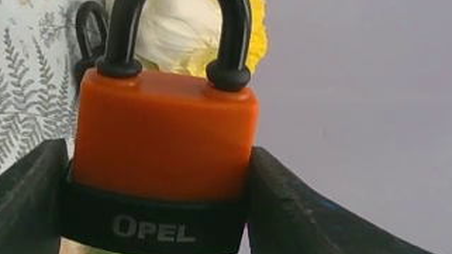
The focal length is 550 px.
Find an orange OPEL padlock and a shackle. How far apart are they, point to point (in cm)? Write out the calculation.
Orange OPEL padlock: pixel (162, 151), depth ≈ 12.5 cm
Shackle: pixel (228, 72), depth ≈ 12.6 cm
Gap in the image plane ≈ 2.3 cm
Depth gap = 12.6 - 12.5 = 0.1 cm
Total distance = √(gap in the image plane² + depth gap²) = √(2.3² + 0.1²) = 2.3 cm
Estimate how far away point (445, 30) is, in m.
0.75
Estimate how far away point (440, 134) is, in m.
0.72
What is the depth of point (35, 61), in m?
0.36
